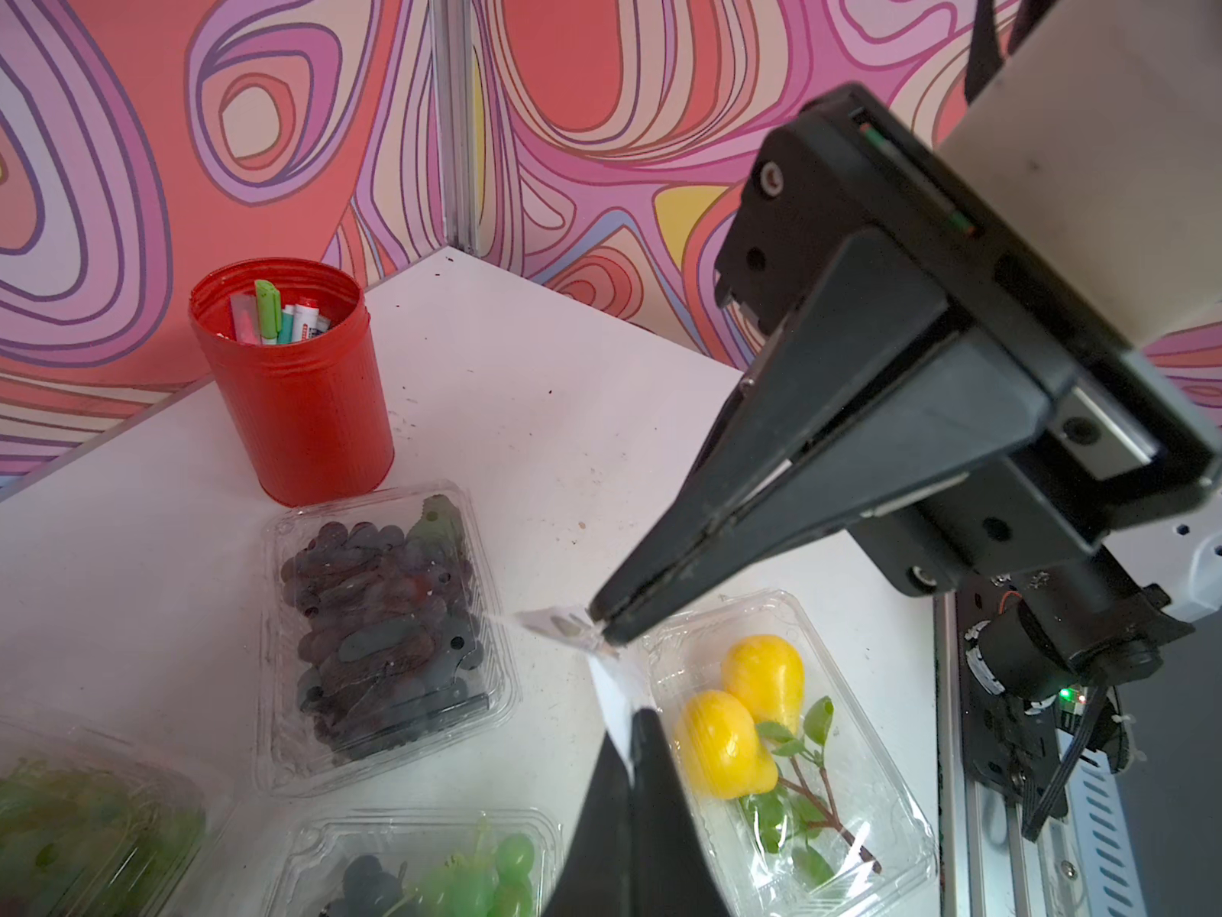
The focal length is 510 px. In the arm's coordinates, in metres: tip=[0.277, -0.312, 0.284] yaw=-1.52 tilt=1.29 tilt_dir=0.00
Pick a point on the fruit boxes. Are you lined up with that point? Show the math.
Fruit boxes: at (378, 627)
Where the gripper would land if lowered vertically: below the picture
Error right in the picture: about -0.114 m
Error up in the picture: about 0.120 m
Picture right, in the arm's axes = (cos(yaw), sin(yaw)) = (cos(-1.52), sin(-1.52)) = (0.051, -0.999)
Picture up, in the arm's axes = (-sin(yaw), cos(yaw)) = (0.999, 0.051)
Move = error right * picture right + error up * picture up = -0.114 * (0.051, -0.999) + 0.120 * (0.999, 0.051) = (0.114, 0.120) m
Goal = tip + move = (0.277, -0.312) + (0.114, 0.120) = (0.391, -0.192) m
Length of the move = sqrt(0.114^2 + 0.120^2) = 0.166 m
Lined up (within 0.02 m)? 0.166 >= 0.02, so no
